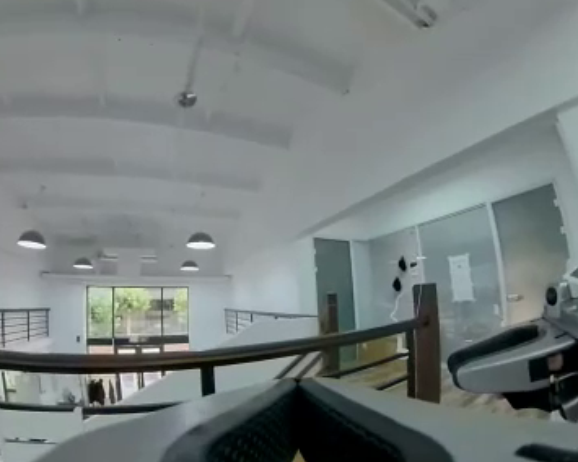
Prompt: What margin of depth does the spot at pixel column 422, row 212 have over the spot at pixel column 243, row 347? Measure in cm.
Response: 303

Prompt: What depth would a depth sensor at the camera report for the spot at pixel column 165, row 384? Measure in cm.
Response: 196

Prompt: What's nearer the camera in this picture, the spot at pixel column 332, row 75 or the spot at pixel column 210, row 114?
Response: spot at pixel column 332, row 75

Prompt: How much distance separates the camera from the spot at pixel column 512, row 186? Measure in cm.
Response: 276

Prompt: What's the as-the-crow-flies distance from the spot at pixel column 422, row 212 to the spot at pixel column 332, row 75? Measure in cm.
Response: 274

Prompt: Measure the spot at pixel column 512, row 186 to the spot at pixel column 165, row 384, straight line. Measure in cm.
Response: 488

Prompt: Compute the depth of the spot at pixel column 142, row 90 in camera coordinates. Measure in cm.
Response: 283

